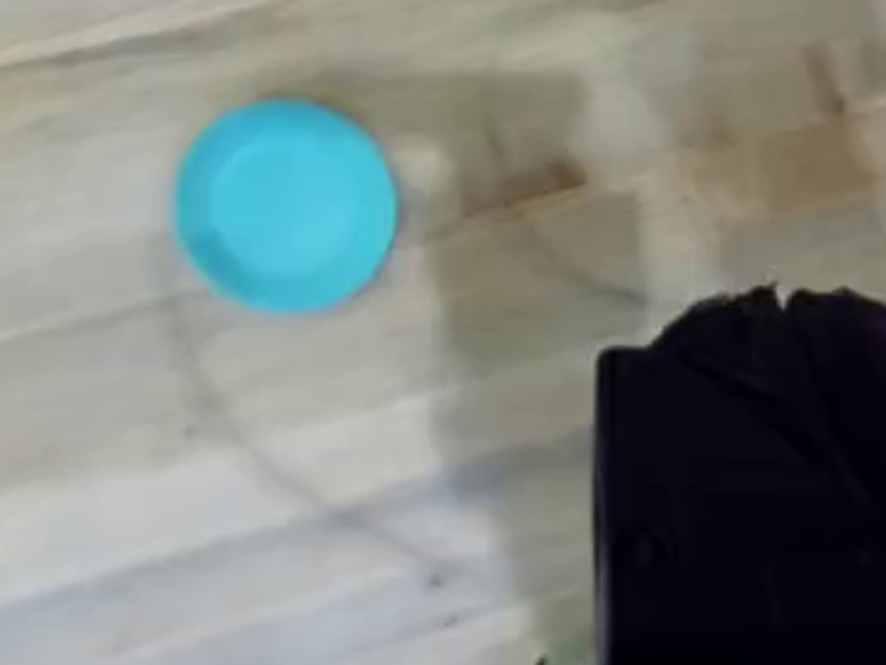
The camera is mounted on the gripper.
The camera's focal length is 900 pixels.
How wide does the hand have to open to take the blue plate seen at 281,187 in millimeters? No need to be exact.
I'd estimate 115 mm.
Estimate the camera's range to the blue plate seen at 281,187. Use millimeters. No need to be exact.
Estimated at 490 mm.
